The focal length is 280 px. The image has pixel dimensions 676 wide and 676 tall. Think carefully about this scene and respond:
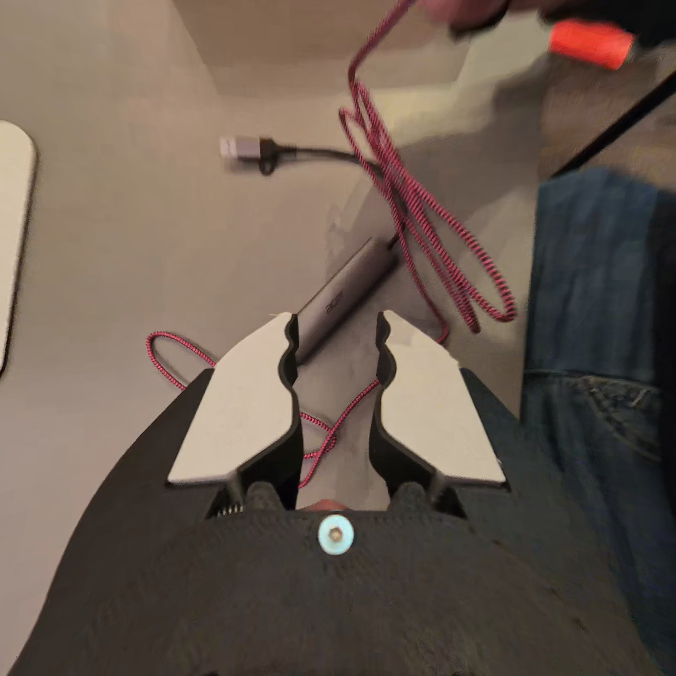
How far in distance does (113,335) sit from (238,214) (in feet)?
0.46

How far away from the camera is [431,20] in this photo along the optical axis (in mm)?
237

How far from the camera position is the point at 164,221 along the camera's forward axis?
9.15 inches

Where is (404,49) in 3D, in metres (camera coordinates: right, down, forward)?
(0.055, -0.240, 0.237)

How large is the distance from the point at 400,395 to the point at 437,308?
15.6 cm

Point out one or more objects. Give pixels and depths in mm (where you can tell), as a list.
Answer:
- grey table (127,274): 230 mm
- silver plug (241,148): 222 mm
- cable (421,204)
- grey USB hub (340,289): 207 mm

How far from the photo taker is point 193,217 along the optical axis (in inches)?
9.13

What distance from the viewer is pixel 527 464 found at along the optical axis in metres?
0.06

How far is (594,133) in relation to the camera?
3.094ft

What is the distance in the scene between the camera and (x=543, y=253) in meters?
0.27

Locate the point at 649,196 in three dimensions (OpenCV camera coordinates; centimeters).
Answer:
(29.6, -13.5, 27.0)

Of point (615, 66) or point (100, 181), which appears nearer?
point (100, 181)

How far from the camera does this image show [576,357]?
0.24 meters

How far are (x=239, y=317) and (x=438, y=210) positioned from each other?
0.524 feet

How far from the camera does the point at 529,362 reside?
0.860 feet

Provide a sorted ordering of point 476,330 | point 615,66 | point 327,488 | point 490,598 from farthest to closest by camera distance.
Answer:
point 615,66, point 327,488, point 476,330, point 490,598

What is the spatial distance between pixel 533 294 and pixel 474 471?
0.27m

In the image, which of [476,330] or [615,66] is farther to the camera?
[615,66]
